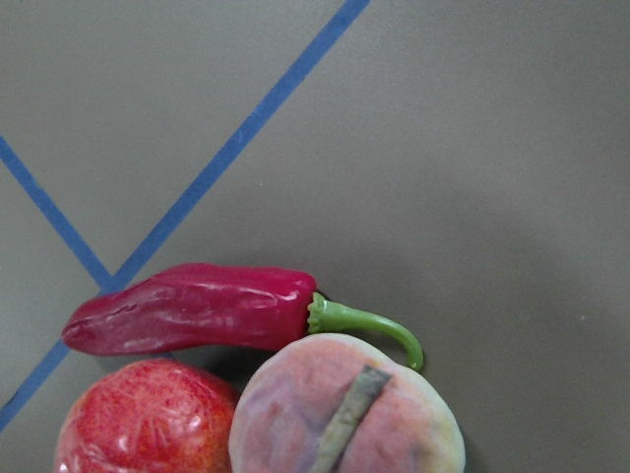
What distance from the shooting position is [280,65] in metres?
0.229

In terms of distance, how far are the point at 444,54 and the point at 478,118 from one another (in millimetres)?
34

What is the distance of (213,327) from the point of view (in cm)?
18.9

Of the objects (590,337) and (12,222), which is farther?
(12,222)

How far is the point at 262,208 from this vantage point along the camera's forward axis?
22.6cm

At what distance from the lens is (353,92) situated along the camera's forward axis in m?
0.216

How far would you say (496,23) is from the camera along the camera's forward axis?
0.198m

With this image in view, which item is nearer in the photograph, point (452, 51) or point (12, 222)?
point (452, 51)

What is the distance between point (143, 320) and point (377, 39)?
16.8 centimetres

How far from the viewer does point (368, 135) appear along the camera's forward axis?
0.696 ft

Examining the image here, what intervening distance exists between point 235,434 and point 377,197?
0.115 m

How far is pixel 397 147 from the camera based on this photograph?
20.8cm

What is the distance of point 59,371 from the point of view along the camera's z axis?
0.846 ft

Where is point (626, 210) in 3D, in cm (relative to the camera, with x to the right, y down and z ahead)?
(12.2, -1.0, 17.8)

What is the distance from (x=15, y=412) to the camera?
10.44 inches

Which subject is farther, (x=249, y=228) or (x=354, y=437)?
(x=249, y=228)

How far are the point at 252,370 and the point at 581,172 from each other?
169mm

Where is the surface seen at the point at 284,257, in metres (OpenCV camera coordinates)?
(-0.015, 0.011, 0.220)

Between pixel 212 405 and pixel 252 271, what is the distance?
5.6 cm

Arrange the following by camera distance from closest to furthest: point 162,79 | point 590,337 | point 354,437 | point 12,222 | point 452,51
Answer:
1. point 354,437
2. point 590,337
3. point 452,51
4. point 162,79
5. point 12,222

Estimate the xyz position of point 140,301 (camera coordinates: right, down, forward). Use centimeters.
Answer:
(-7.8, 2.9, 20.1)

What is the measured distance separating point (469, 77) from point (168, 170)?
0.157 meters

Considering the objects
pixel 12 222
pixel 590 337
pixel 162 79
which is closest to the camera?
pixel 590 337
